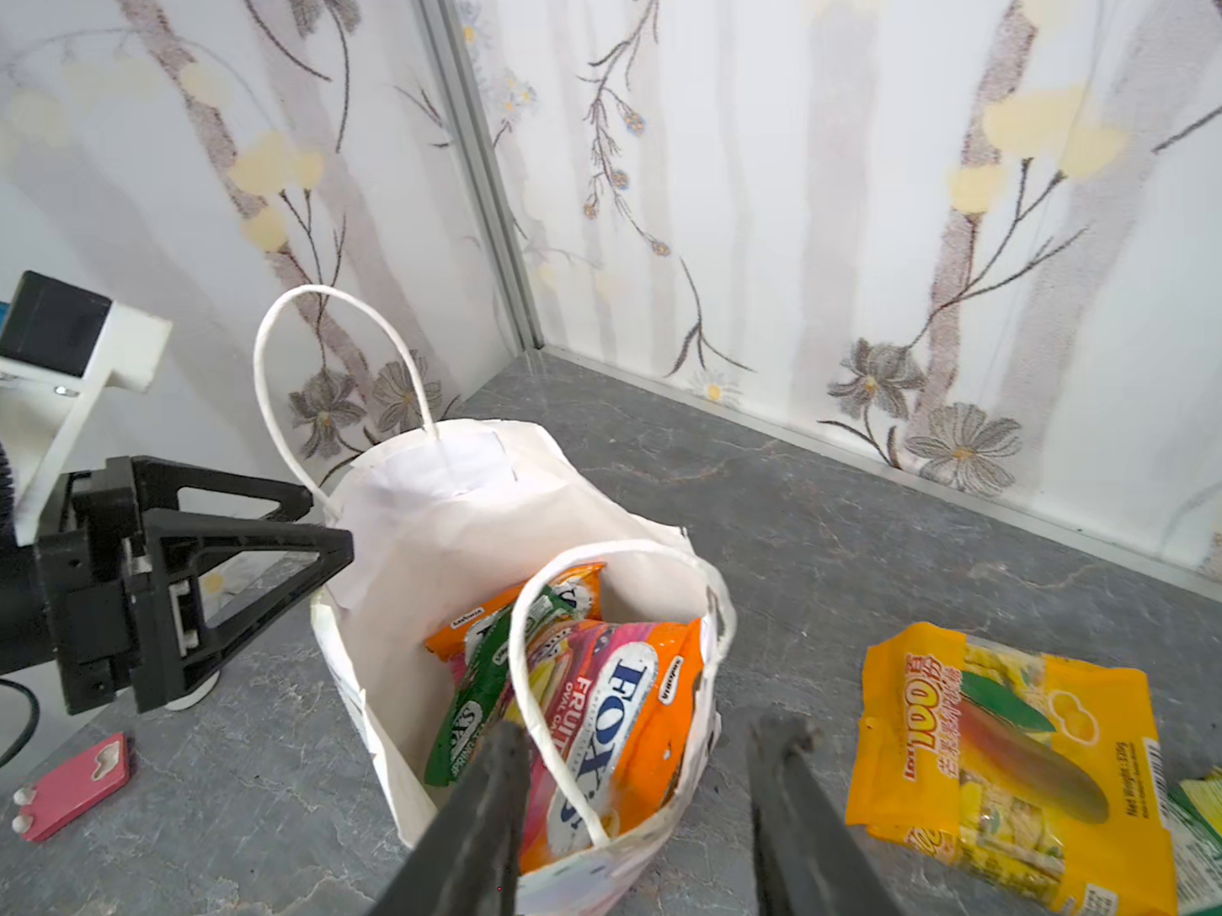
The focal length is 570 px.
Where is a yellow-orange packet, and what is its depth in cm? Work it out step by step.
Position in the image: (1009, 774)
Edges: (1001, 884), (1052, 656)
Apparent span = √((1052 - 1001)² + (884 - 656)²) = 234 px
Physical span ≈ 14.2 cm
Depth = focal length · physical span / apparent span = 570 · 14.2 / 234 = 34.6 cm
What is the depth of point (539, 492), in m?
0.374
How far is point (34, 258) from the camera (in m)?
0.442
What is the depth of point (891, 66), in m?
0.438
